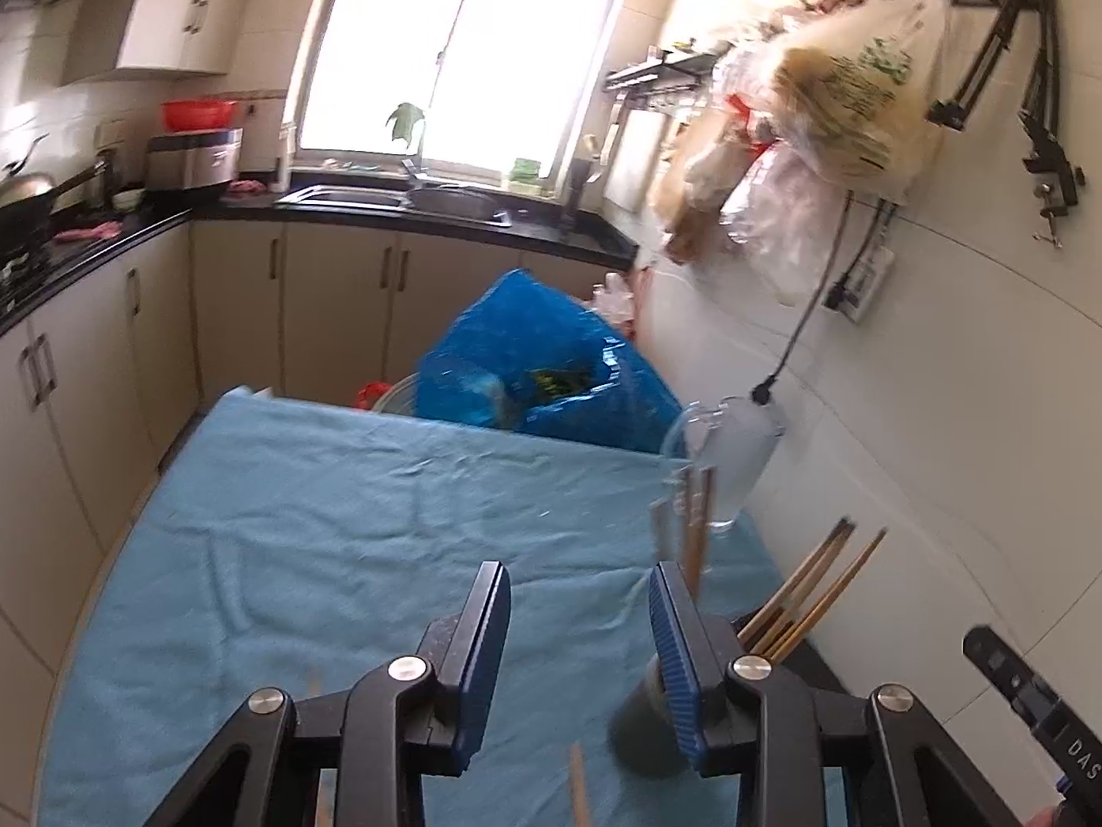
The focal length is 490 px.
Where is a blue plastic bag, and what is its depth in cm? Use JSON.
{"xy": [477, 375], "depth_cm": 79.8}
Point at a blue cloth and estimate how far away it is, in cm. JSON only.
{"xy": [298, 550], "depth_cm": 37.6}
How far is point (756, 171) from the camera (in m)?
0.60
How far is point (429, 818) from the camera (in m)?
0.24
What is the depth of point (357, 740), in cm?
5.7
